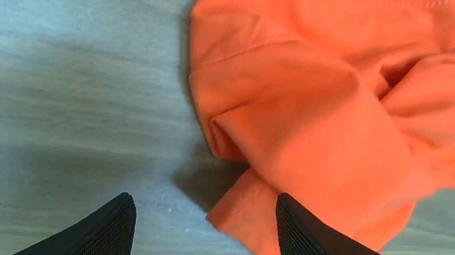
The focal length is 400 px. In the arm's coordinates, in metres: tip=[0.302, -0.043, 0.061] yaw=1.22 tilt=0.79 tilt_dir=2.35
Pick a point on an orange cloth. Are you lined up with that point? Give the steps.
Orange cloth: at (366, 46)
Where the gripper would land if lowered vertically: (166, 167)
Gap right in the picture ≈ 0.118 m
Gap up in the picture ≈ 0.060 m
Picture right, in the arm's axes = (cos(yaw), sin(yaw)) = (cos(1.22), sin(1.22)) = (0.344, 0.939)
Picture up, in the arm's axes = (-sin(yaw), cos(yaw)) = (-0.939, 0.344)
Move = gap right × picture right + gap up × picture up = 0.118 × (0.344, 0.939) + 0.060 × (-0.939, 0.344) = (-0.016, 0.131) m
Target = tip + move = (0.302, -0.043) + (-0.016, 0.131) = (0.286, 0.088) m
Distance to move = √((-0.016)² + 0.131²) = 0.132 m
Lined up (within 0.02 m)? 0.132 ≥ 0.02, so no
